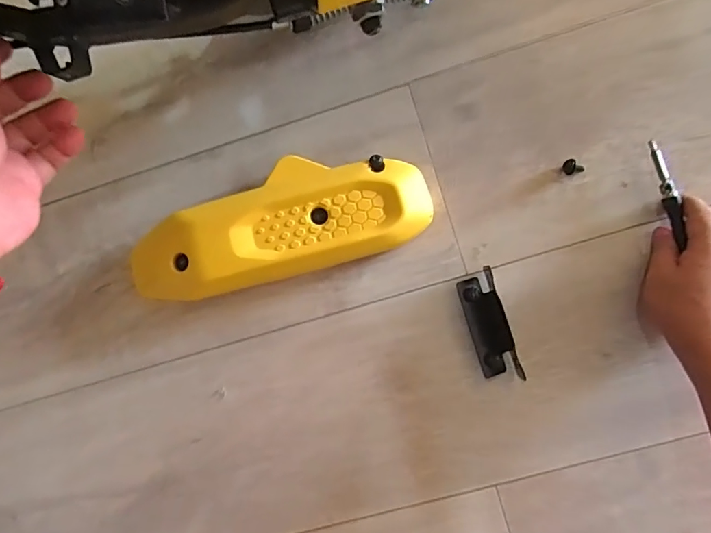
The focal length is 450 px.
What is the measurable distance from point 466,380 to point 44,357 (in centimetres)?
43.6

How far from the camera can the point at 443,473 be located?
1.432 feet

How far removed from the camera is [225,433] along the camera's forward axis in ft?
1.500

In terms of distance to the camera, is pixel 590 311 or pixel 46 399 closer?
pixel 590 311

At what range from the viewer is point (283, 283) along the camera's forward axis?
17.84 inches

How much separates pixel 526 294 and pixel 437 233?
0.339ft

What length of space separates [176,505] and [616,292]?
47.7 centimetres

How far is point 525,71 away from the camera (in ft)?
1.412

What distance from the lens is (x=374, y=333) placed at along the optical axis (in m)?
0.447

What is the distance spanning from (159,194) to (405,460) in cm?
36.9

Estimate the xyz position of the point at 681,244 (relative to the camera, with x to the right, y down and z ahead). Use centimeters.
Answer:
(27.9, -1.8, 38.7)

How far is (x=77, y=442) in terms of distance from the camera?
0.475 meters

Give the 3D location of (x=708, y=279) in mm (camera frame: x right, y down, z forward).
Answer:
(281, 10, 361)

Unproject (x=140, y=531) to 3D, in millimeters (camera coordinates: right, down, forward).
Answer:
(-218, 269, 460)

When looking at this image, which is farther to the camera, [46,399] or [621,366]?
[46,399]

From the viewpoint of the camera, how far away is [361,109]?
17.89 inches

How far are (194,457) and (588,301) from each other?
1.366ft

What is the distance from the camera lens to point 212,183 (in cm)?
47.1

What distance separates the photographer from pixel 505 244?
17.18 inches

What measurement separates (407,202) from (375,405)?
0.654 feet
